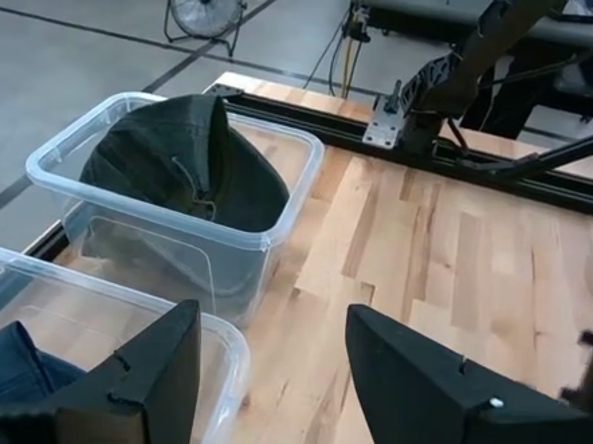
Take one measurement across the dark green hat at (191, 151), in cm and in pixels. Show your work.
Real span ≈ 20.8 cm
Opposite edges: (110, 127), (282, 179)
Apparent span = √((282 - 110)² + (179 - 127)²) = 180 px
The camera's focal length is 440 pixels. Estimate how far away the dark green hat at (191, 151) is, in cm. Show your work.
Distance from the camera = focal length × real span / apparent span = 440 × 20.8 / 180 = 50.8 cm
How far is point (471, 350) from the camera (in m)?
0.48
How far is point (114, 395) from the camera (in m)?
0.06
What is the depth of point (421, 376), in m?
0.07
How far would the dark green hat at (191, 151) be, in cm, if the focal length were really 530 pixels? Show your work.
Distance from the camera = focal length × real span / apparent span = 530 × 20.8 / 180 = 61.2 cm
